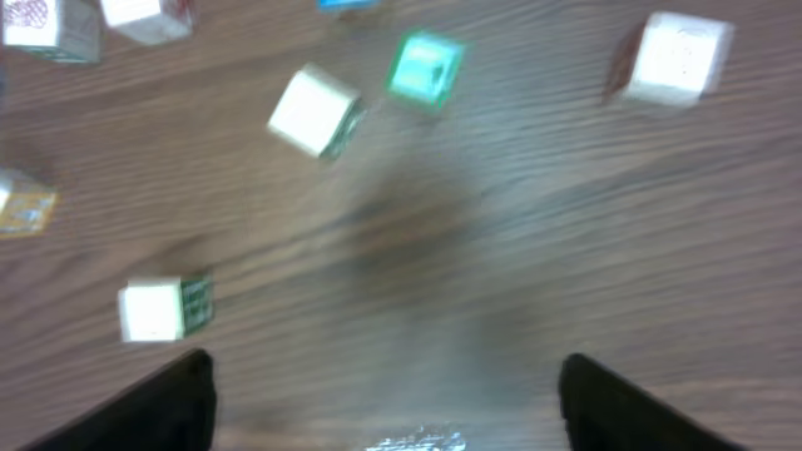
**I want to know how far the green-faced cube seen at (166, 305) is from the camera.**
It's 210 millimeters away.

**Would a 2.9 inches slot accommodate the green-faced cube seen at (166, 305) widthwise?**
Yes

